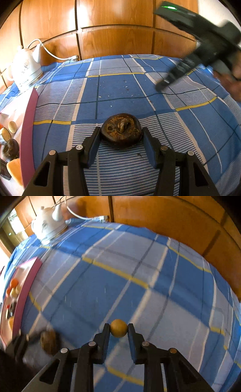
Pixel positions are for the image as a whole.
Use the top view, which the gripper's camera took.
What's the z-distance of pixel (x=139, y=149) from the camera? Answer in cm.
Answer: 9.8 centimetres
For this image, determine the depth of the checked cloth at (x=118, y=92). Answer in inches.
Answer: 7.6 inches
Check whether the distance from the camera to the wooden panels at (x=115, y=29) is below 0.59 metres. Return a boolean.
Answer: true
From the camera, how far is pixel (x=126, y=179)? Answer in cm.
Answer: 7.0 centimetres
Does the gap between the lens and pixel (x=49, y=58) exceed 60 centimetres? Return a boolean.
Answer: false
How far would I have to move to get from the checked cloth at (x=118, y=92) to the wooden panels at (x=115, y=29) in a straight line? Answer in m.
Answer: 0.369 metres
